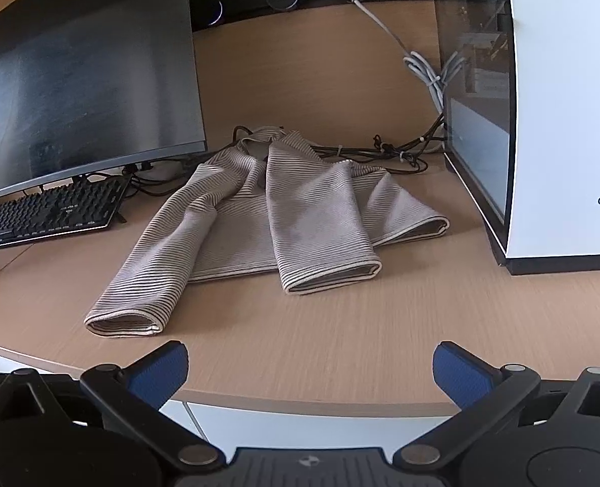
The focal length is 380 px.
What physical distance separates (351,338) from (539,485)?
0.782 ft

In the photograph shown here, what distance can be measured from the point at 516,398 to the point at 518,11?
29.6cm

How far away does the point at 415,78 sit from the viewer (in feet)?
2.099

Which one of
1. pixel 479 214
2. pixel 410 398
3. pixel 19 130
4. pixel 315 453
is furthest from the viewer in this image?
pixel 19 130

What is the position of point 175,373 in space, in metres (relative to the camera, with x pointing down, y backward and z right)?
(0.044, -0.118, -0.043)

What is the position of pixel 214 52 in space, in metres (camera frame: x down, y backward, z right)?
(-0.385, -0.676, -0.174)

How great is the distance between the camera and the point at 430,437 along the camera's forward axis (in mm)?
59

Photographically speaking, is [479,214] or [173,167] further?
[173,167]

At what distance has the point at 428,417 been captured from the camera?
0.696ft

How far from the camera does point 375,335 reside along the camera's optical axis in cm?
27.6

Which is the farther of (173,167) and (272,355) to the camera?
(173,167)

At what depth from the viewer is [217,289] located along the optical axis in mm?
359

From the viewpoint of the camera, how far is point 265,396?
0.234 meters

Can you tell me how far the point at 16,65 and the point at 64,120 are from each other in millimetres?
188

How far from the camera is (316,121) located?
713 millimetres

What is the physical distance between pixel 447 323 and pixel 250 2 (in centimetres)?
64.9

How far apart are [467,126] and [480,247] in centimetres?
18.1

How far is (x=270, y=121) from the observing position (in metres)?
0.728

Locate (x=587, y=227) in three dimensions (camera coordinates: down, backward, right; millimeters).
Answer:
(-19, -277, 267)

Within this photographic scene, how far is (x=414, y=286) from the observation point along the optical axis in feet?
1.066

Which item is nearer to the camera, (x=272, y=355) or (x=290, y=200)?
(x=272, y=355)

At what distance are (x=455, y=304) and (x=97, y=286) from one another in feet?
1.229

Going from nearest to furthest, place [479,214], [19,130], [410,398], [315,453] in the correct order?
1. [315,453]
2. [410,398]
3. [479,214]
4. [19,130]
